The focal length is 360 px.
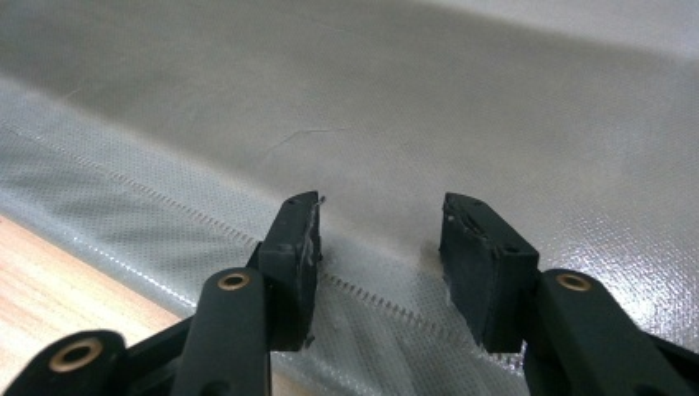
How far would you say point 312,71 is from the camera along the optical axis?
0.531 feet

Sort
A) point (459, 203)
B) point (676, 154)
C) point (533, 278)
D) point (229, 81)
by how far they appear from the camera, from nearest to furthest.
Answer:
point (533, 278)
point (459, 203)
point (676, 154)
point (229, 81)

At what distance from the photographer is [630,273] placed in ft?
0.32

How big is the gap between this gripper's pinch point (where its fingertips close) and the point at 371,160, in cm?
2.2

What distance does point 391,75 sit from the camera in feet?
0.52

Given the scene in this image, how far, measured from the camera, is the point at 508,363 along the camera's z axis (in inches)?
3.13

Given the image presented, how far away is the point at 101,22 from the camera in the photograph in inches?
7.60

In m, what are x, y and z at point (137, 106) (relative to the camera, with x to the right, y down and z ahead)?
(-0.092, -0.040, 0.155)

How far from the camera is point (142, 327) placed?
0.10 m

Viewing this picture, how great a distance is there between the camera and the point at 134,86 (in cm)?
16.2

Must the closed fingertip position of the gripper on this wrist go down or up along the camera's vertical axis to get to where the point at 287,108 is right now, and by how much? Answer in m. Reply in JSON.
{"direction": "up", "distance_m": 0.044}

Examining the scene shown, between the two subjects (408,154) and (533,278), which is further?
(408,154)

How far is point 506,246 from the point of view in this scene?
67 millimetres

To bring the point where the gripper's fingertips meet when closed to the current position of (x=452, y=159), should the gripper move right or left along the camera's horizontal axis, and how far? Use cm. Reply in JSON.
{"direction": "right", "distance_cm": 2.9}

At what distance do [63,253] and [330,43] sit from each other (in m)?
0.14

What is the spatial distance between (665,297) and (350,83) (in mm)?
128

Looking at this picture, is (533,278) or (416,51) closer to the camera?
(533,278)

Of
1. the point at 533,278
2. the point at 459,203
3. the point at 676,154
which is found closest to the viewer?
the point at 533,278

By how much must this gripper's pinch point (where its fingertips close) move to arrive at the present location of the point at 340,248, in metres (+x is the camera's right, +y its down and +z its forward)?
(-0.011, 0.007, -0.015)

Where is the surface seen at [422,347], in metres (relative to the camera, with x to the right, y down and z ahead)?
(0.017, 0.034, 0.082)

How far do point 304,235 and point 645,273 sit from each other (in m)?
0.10

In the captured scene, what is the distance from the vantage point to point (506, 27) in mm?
173

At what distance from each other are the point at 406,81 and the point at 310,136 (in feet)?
0.16

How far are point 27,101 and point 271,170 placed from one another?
12.4cm

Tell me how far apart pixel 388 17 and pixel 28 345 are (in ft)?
0.63

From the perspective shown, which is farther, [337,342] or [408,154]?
[408,154]

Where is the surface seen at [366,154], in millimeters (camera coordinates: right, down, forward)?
(7, -16, 130)
